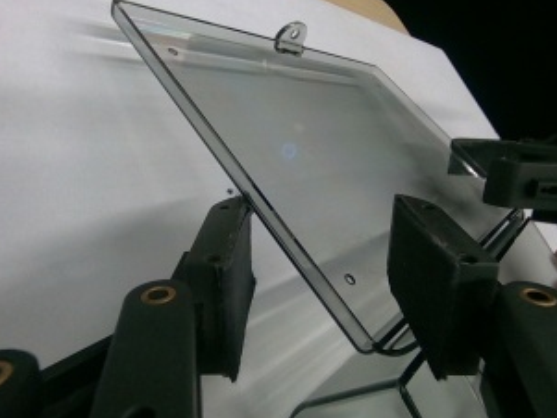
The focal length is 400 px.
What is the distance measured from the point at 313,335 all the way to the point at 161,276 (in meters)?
0.056

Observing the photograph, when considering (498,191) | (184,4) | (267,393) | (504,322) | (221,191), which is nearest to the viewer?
(504,322)

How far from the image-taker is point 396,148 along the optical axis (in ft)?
0.779

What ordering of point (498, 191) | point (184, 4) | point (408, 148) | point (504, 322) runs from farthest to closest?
1. point (408, 148)
2. point (498, 191)
3. point (184, 4)
4. point (504, 322)

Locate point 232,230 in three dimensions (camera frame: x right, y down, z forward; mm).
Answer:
(-10, 4, 84)

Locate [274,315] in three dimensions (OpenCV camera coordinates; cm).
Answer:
(-0.1, 3.4, 12.9)

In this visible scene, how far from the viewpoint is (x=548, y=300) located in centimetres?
6.7

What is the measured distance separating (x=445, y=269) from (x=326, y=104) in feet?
0.529

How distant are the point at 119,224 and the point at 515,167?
0.579 feet

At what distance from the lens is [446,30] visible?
920mm

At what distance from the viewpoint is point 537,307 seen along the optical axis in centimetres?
6.4

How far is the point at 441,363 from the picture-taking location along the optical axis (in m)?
0.074

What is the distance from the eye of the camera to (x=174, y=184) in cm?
12.7

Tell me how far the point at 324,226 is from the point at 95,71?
95 mm

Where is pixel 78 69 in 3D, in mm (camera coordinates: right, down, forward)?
(-61, -43, 123)

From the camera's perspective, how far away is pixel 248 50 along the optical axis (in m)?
0.190

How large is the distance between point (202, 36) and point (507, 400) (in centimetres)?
16.1

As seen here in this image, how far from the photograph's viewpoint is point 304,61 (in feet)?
0.731

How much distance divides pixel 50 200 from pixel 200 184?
0.152 feet

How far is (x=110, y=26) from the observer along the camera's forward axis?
13.9cm

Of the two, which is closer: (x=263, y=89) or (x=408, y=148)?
(x=263, y=89)

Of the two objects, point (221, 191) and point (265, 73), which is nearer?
point (221, 191)

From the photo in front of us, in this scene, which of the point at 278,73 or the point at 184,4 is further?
the point at 278,73
